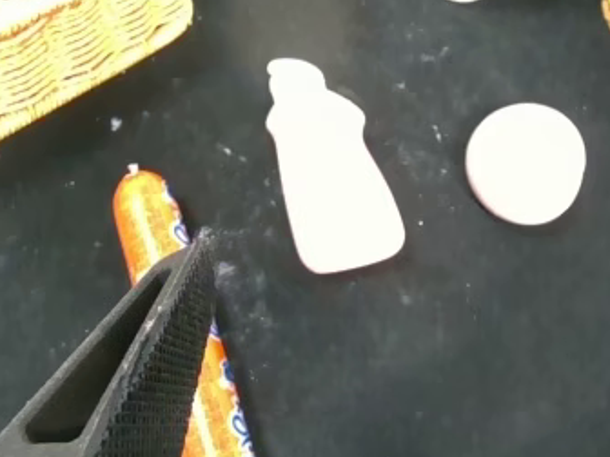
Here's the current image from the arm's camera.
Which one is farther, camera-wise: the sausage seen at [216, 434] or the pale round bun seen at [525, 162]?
pale round bun
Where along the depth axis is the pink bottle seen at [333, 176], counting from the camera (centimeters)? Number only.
29.2
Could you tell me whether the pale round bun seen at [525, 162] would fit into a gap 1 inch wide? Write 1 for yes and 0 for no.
0
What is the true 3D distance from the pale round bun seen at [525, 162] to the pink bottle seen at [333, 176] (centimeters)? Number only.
10.9
